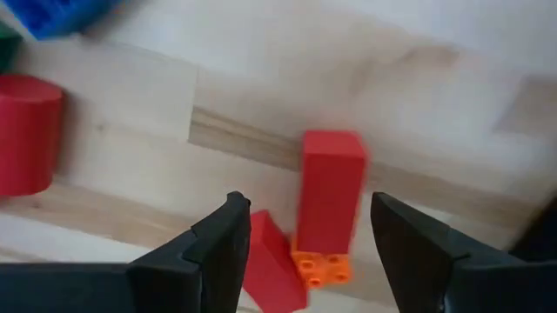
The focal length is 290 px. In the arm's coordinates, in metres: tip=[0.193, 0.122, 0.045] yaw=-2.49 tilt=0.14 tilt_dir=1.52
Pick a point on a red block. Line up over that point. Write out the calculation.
Red block: at (335, 155)
Going straight down, the gripper lands at: (312, 172)
Error right in the picture ≈ 0.010 m
Error up in the picture ≈ 0.010 m
Picture right, in the arm's axes = (cos(yaw), sin(yaw)) = (cos(-2.49), sin(-2.49)) = (-0.795, -0.606)
Picture up, in the arm's axes = (-sin(yaw), cos(yaw)) = (0.606, -0.795)
Move = error right × picture right + error up × picture up = 0.010 × (-0.795, -0.606) + 0.010 × (0.606, -0.795) = (-0.002, -0.014) m
New position = tip + move = (0.193, 0.122) + (-0.002, -0.014) = (0.191, 0.108) m
Length of the move = √((-0.002)² + (-0.014)²) = 0.014 m
Lined up already (within 0.02 m)? 0.014 < 0.02, so yes
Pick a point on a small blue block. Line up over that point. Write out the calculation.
Small blue block: at (53, 17)
Going straight down, the gripper lands at: (312, 172)
Error right in the picture ≈ -0.110 m
Error up in the picture ≈ 0.065 m
Picture right, in the arm's axes = (cos(yaw), sin(yaw)) = (cos(-2.49), sin(-2.49)) = (-0.795, -0.606)
Picture up, in the arm's axes = (-sin(yaw), cos(yaw)) = (0.606, -0.795)
Move = error right × picture right + error up × picture up = -0.110 × (-0.795, -0.606) + 0.065 × (0.606, -0.795) = (0.127, 0.015) m
New position = tip + move = (0.193, 0.122) + (0.127, 0.015) = (0.320, 0.137) m
Length of the move = √(0.127² + 0.015²) = 0.128 m
Lined up already (within 0.02 m)? 0.128 ≥ 0.02, so no
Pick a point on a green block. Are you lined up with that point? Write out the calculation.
Green block: at (10, 38)
Going straight down, the gripper lands at: (312, 172)
Error right in the picture ≈ -0.150 m
Error up in the picture ≈ 0.056 m
Picture right, in the arm's axes = (cos(yaw), sin(yaw)) = (cos(-2.49), sin(-2.49)) = (-0.795, -0.606)
Picture up, in the arm's axes = (-sin(yaw), cos(yaw)) = (0.606, -0.795)
Move = error right × picture right + error up × picture up = -0.150 × (-0.795, -0.606) + 0.056 × (0.606, -0.795) = (0.153, 0.046) m
New position = tip + move = (0.193, 0.122) + (0.153, 0.046) = (0.346, 0.168) m
Length of the move = √(0.153² + 0.046²) = 0.160 m
Lined up (within 0.02 m)? 0.160 ≥ 0.02, so no
